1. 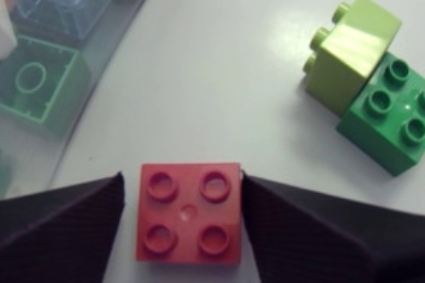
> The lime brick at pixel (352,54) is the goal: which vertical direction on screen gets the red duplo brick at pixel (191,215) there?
Up.
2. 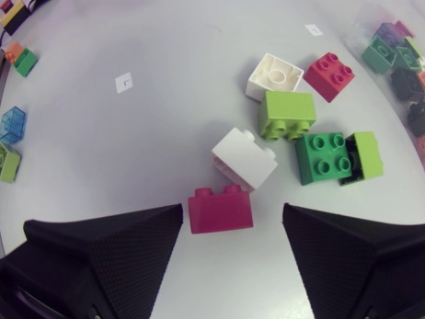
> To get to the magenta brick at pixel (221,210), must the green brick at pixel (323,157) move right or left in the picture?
Left.
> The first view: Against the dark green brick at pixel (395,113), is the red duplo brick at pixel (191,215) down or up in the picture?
Down.
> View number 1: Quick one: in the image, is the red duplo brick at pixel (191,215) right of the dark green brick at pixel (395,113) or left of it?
Left.
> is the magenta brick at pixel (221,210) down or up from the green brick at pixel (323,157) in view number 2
Down.
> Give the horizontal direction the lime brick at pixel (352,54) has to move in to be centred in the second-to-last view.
Left.
